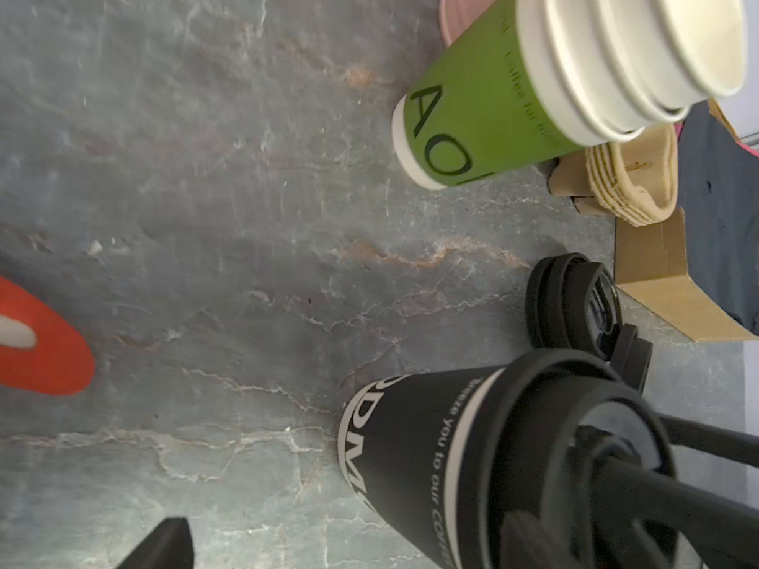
Please report the distance between the lens and the black paper cup. Roughly is fine.
Answer:
14 cm.
Is the pointing axis of your fingers within 2 cm of the black paper cup? Yes or no?
Answer:
No.
